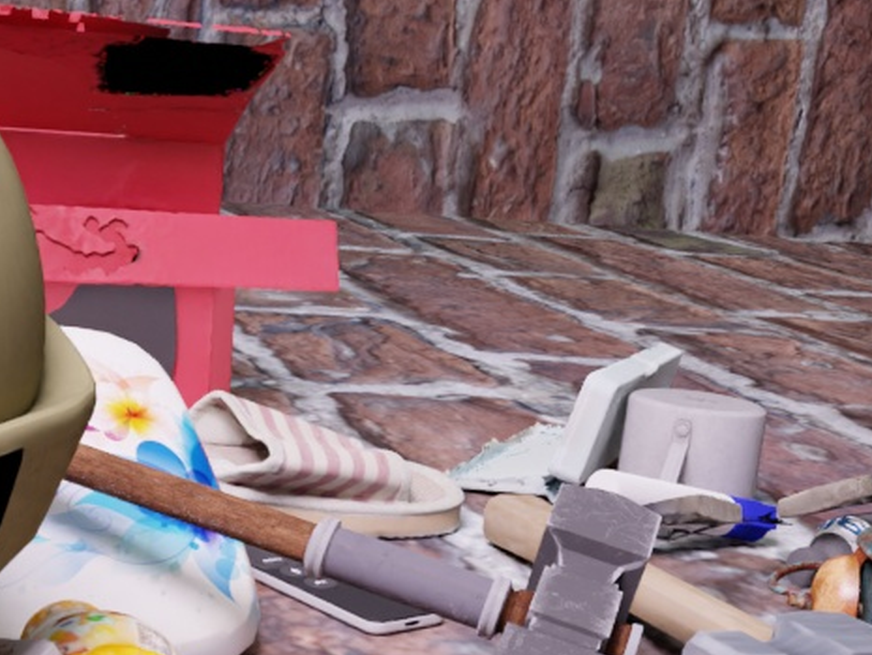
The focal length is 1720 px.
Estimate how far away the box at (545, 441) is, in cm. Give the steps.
Opposite edges: (478, 491), (681, 352)
Physical size: about 15.6 cm
Size in the image = sqrt((681 - 478)^2 + (491 - 352)^2) = 246 px
Distance from the camera = focal length * physical size / size in the image = 1720 * 15.6 / 246 = 109.1 cm
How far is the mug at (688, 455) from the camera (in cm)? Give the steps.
Opposite edges: (618, 462), (759, 462)
Physical size: about 8.1 cm
Size in the image = 759 - 618 = 141 px
Distance from the camera = focal length * physical size / size in the image = 1720 * 8.1 / 141 = 98.8 cm
